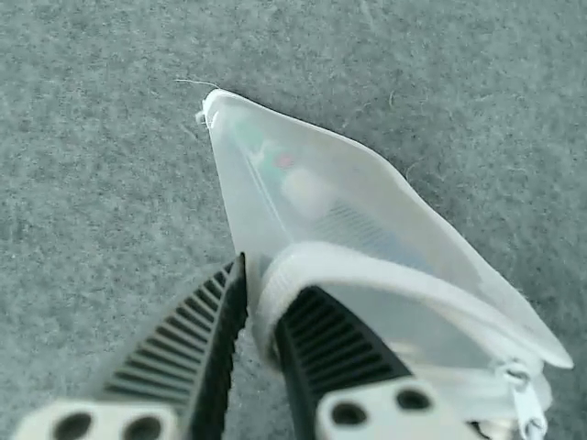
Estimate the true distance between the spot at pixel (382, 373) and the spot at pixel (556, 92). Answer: 312 mm
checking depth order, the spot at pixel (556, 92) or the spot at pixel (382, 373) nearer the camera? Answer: the spot at pixel (382, 373)
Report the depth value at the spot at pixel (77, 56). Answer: 279 mm
